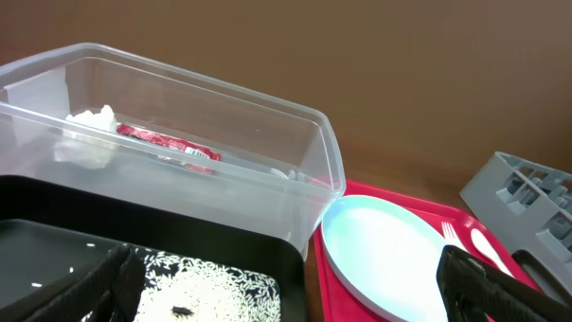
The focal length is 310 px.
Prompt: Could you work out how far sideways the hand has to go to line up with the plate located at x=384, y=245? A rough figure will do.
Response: Roughly 11 centimeters to the right for the plate located at x=384, y=245.

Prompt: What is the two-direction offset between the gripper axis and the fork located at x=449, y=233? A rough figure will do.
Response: The alignment correction needed for the fork located at x=449, y=233 in the gripper's own frame is 23 centimeters to the right and 23 centimeters down.

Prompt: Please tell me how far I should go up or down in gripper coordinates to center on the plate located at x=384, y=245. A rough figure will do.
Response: In the gripper frame, the vertical correction needed to align with the plate located at x=384, y=245 is 20 centimeters down.

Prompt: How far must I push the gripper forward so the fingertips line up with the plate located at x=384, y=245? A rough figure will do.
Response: Approximately 22 centimeters.

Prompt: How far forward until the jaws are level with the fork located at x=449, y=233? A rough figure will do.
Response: Looks like 27 centimeters.

